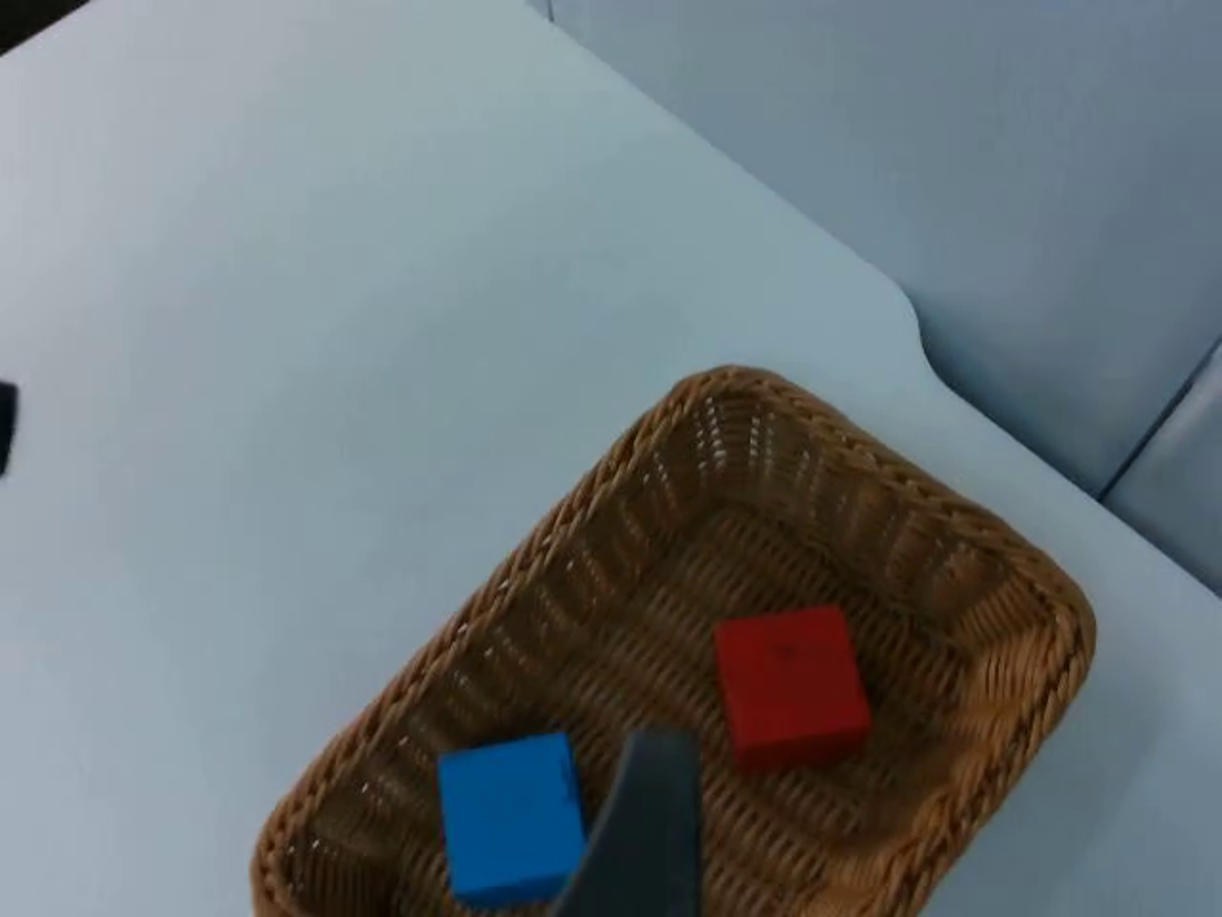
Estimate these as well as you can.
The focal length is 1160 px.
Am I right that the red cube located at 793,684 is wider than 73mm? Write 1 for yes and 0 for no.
0
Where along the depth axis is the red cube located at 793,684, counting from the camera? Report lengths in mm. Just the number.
433
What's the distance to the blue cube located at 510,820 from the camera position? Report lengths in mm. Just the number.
418
